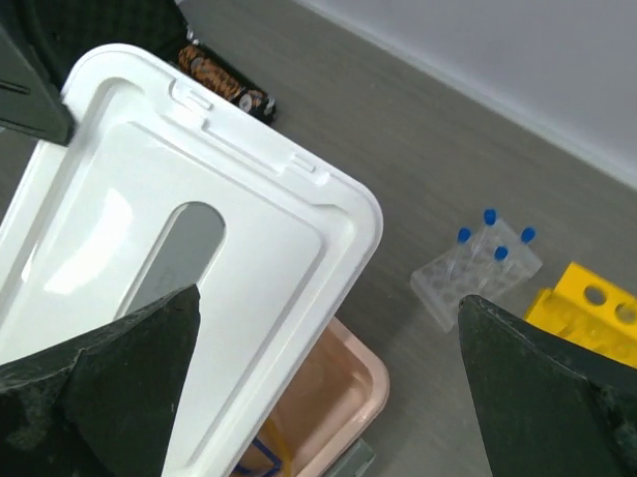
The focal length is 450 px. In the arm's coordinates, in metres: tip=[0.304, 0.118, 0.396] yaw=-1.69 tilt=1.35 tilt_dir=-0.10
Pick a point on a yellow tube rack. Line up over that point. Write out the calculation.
Yellow tube rack: at (573, 310)
Spot straight below the gripper: (359, 423)
Offset right in the image ≈ 0.221 m
Offset up in the image ≈ 0.098 m
Image right, in the arm's axes = (cos(yaw), sin(yaw)) = (cos(-1.69), sin(-1.69)) = (-0.119, -0.993)
Image up, in the arm's axes = (-sin(yaw), cos(yaw)) = (0.993, -0.119)
Move = offset right × image right + offset up × image up = 0.221 × (-0.119, -0.993) + 0.098 × (0.993, -0.119) = (0.071, -0.231) m
Goal = tip + move = (0.304, 0.118) + (0.071, -0.231) = (0.375, -0.113) m
Length of the move = √(0.071² + (-0.231)²) = 0.242 m
Lined up already (within 0.02 m)? 0.242 ≥ 0.02, so no
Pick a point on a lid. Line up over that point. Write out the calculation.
Lid: at (182, 199)
Spot straight below the gripper: (359, 423)
Offset right in the image ≈ -0.102 m
Offset up in the image ≈ 0.105 m
Image right, in the arm's axes = (cos(yaw), sin(yaw)) = (cos(-1.69), sin(-1.69)) = (-0.119, -0.993)
Image up, in the arm's axes = (-sin(yaw), cos(yaw)) = (0.993, -0.119)
Move = offset right × image right + offset up × image up = -0.102 × (-0.119, -0.993) + 0.105 × (0.993, -0.119) = (0.116, 0.089) m
Goal = tip + move = (0.304, 0.118) + (0.116, 0.089) = (0.420, 0.207) m
Length of the move = √(0.116² + 0.089²) = 0.146 m
Lined up already (within 0.02 m)? 0.146 ≥ 0.02, so no
